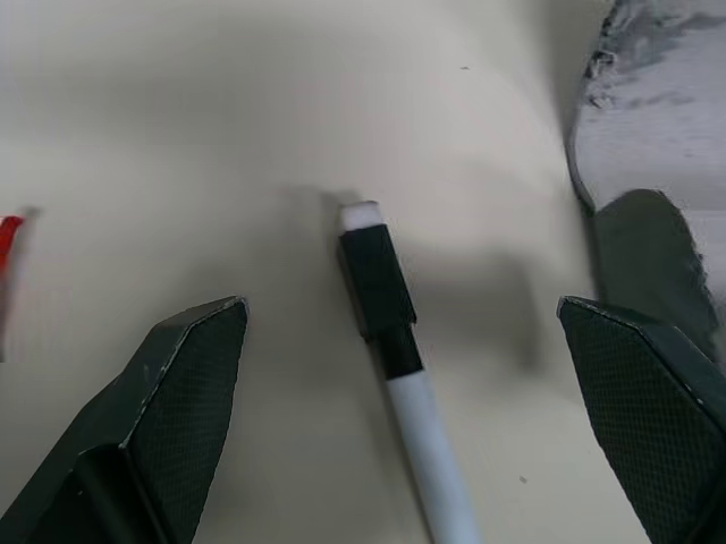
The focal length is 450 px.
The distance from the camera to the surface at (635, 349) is 7.3 cm.
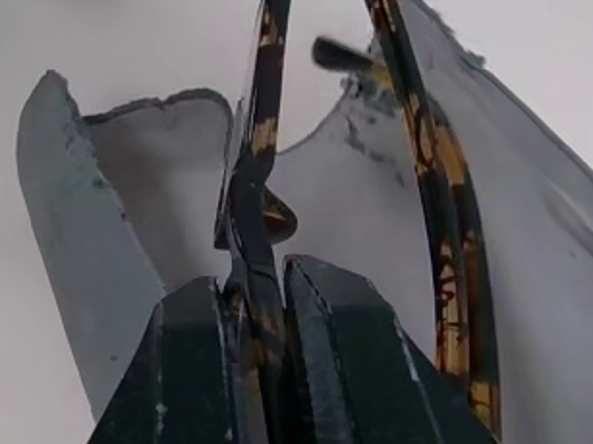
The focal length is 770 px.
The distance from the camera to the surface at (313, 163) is 19.6 cm.
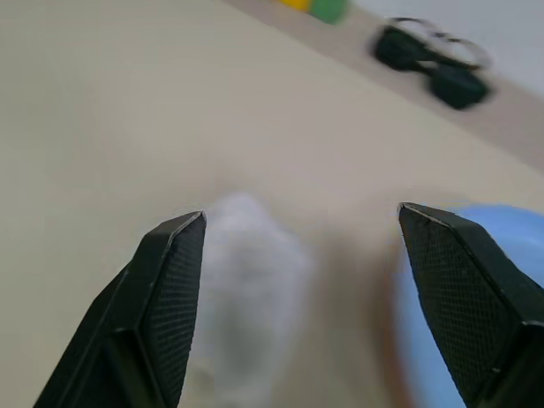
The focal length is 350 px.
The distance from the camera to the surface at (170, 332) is 7.0 cm.
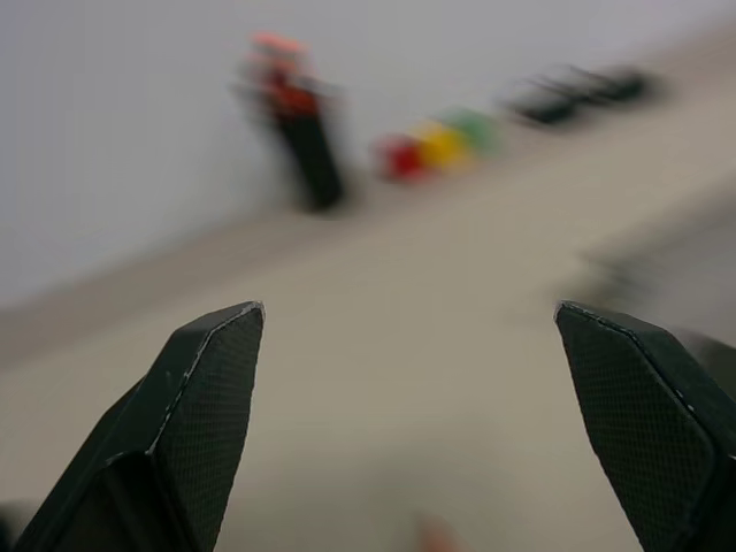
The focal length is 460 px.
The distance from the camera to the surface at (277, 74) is 46.9 cm.
